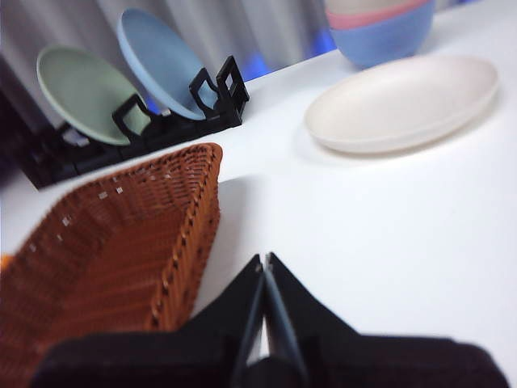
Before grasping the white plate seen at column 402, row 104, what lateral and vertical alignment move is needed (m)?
Right by 0.162 m, then up by 0.014 m
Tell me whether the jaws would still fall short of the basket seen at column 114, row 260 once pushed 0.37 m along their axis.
No
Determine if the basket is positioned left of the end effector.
Yes
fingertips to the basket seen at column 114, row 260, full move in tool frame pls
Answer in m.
Left by 0.154 m, then down by 0.128 m, then forward by 0.210 m
